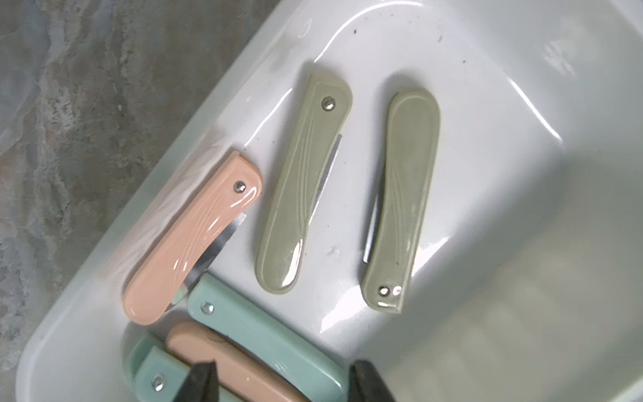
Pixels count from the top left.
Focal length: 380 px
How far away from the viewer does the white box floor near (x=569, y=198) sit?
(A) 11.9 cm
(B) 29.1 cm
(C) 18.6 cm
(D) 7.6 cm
(C)
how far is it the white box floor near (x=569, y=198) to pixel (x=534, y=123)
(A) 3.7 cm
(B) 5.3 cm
(A)
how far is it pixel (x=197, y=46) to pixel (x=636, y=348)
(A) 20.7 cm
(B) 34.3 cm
(A)
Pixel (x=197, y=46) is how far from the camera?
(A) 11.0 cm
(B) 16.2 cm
(B)
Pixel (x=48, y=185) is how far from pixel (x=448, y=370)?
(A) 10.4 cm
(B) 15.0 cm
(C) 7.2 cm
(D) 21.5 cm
(D)
